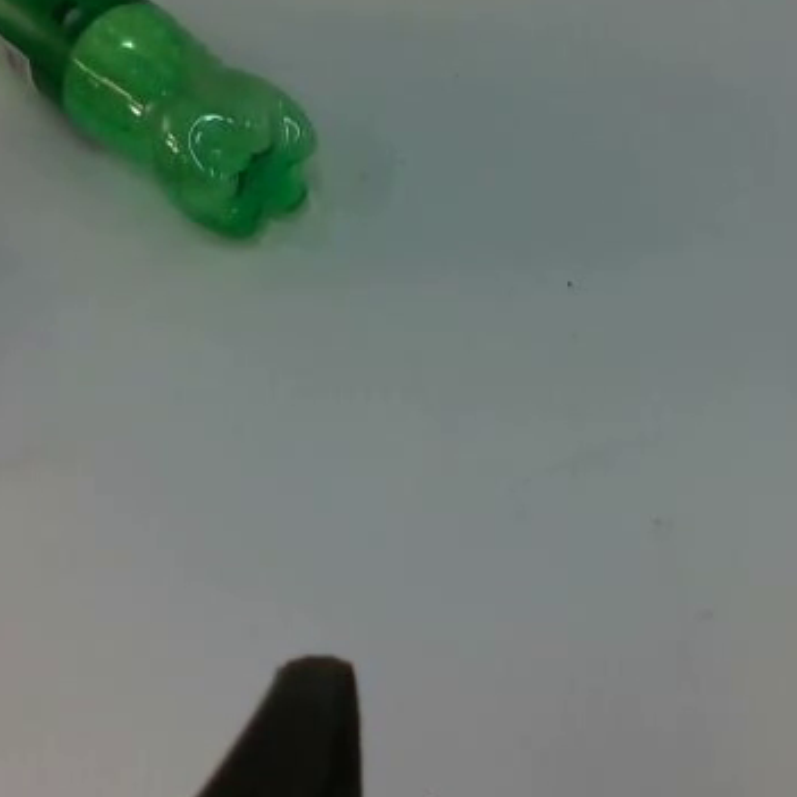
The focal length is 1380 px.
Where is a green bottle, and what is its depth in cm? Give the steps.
Position in the image: (223, 139)
Endpoints: (71, 119), (157, 8)
Size in the image = √((157 - 71)² + (119 - 8)²) = 140 px
True size ≈ 5.7 cm
Distance = focal length · true size / size in the image = 1380 · 5.7 / 140 = 56.2 cm
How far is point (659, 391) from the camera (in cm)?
49.7
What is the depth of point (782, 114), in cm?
58.9
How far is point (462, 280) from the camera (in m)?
0.536
